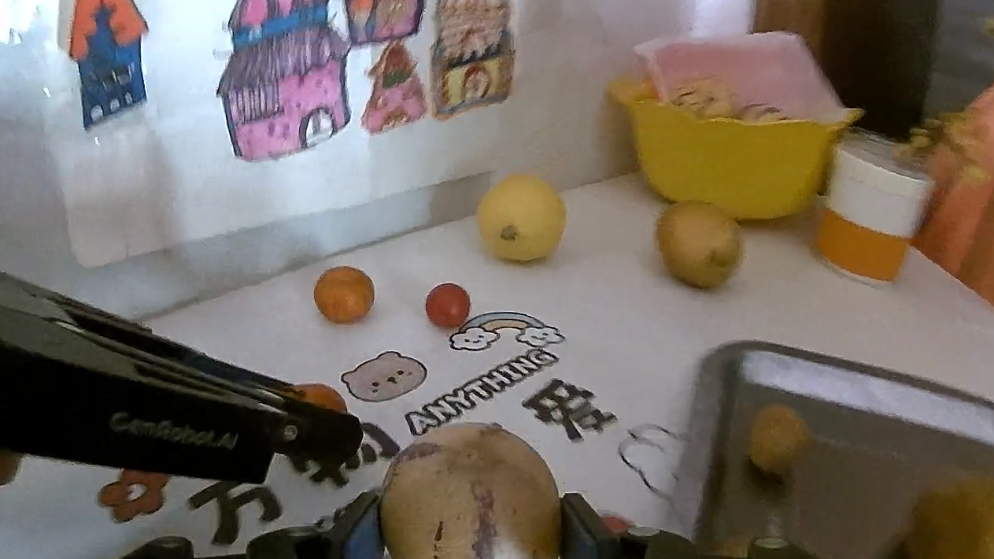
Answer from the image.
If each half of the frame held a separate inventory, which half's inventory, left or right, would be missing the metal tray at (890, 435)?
left
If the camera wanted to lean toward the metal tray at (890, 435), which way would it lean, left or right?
right
